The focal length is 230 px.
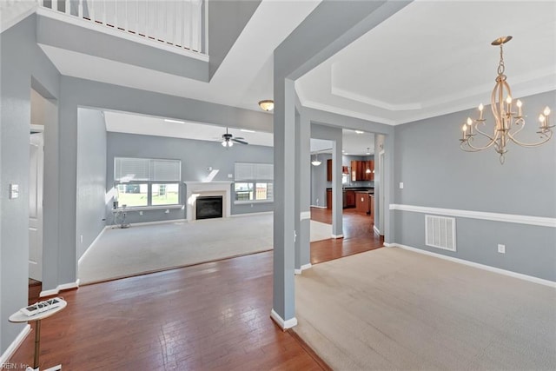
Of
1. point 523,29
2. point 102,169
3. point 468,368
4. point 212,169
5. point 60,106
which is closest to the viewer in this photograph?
point 468,368

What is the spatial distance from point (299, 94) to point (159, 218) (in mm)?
6547

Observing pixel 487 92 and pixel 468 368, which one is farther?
pixel 487 92

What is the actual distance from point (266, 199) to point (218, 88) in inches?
276

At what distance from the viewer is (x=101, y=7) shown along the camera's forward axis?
296cm

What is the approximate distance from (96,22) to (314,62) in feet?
7.77

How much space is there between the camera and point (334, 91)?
3379mm

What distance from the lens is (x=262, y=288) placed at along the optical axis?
9.81 feet

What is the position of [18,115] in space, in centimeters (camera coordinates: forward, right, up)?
(194, -222, 60)

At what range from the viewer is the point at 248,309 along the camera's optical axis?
2477 millimetres

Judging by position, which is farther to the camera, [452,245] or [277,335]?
[452,245]

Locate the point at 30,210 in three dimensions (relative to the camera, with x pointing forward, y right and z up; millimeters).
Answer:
(3211, -3500, -357)

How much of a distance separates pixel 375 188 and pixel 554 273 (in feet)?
12.5

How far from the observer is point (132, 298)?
275 centimetres

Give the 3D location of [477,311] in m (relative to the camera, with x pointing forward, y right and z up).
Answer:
(2.39, 2.10, -1.33)

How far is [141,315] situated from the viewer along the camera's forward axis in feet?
7.81

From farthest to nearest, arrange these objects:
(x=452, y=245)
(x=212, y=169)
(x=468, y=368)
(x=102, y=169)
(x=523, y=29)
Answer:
(x=212, y=169), (x=102, y=169), (x=452, y=245), (x=523, y=29), (x=468, y=368)

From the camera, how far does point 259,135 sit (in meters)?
8.28

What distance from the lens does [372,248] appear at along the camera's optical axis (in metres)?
4.66

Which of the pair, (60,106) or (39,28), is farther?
(60,106)

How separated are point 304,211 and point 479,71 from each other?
2.90 meters

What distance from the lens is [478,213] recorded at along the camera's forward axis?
364 centimetres

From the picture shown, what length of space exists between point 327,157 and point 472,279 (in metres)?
8.79
